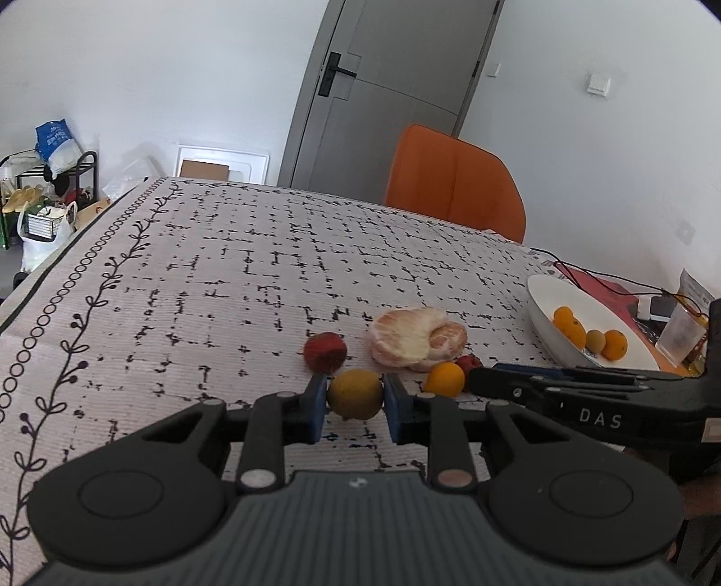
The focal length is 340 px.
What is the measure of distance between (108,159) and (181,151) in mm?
434

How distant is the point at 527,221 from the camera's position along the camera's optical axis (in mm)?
1201

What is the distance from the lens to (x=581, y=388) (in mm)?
130

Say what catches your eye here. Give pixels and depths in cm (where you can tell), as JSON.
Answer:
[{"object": "clear cup", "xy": [678, 336]}, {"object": "red book", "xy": [604, 288]}, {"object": "red fruit", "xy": [325, 352], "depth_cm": 18.8}, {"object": "plate", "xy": [545, 307]}, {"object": "orange chair", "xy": [455, 185], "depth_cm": 84.2}, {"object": "yellow-green round fruit", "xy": [355, 398], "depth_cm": 12.9}]

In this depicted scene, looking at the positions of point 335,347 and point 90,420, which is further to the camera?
point 335,347

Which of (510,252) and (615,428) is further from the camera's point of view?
(510,252)

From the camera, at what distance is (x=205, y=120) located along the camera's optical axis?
4.351 feet

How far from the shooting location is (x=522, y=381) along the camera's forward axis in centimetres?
15.5

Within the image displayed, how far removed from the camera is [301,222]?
1.237ft

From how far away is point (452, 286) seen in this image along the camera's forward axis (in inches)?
13.47

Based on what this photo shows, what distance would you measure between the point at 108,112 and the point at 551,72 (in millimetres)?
2077

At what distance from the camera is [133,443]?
61mm

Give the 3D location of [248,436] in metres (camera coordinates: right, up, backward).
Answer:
(-0.027, -0.033, -0.074)

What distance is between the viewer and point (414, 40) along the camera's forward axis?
1300 mm

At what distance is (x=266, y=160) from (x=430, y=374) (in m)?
1.578

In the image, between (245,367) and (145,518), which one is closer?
(145,518)

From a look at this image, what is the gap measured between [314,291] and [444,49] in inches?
70.19

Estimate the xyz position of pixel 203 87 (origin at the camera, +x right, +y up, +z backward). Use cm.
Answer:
(-73.2, 101.2, -122.5)
